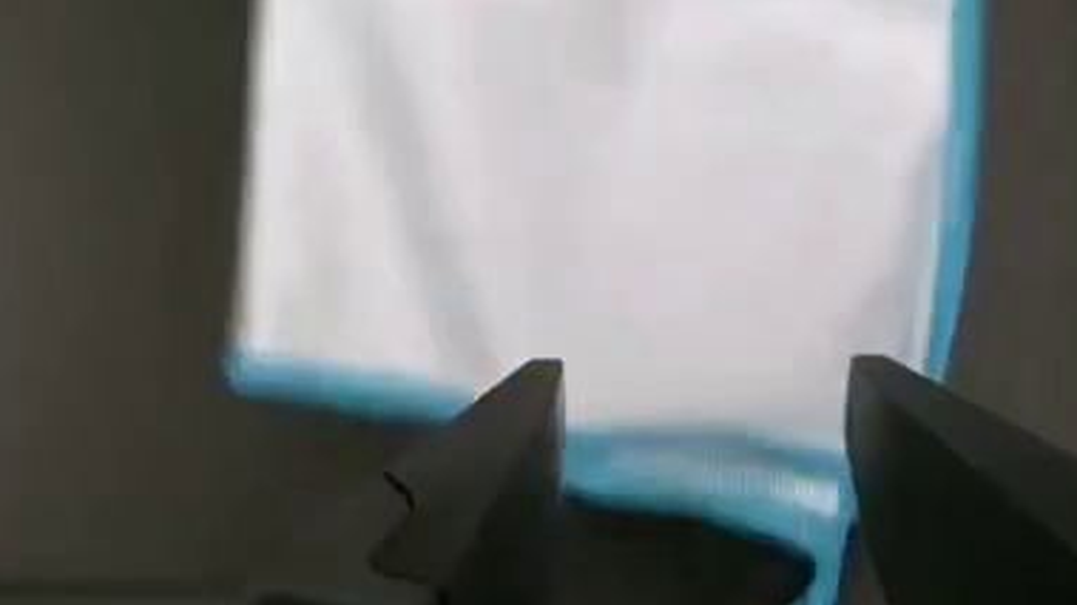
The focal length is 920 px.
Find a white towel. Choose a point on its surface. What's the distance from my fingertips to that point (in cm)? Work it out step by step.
Where the fingertips would meet: at (699, 394), depth ≈ 10.9 cm
White towel: at (615, 149), depth ≈ 20.4 cm
Forward = object depth − fingertip depth = 20.4 − 10.9 = 9.5 cm
Right of the fingertips ≈ -0.9 cm
Down from the fingertips ≈ -3.8 cm
Total distance = √(forward² + right² + down²) = √(9.5² + (-0.9)² + (-3.8)²) = 10.3 cm
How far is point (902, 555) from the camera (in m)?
0.090
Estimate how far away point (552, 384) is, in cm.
9.8
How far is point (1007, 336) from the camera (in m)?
0.186
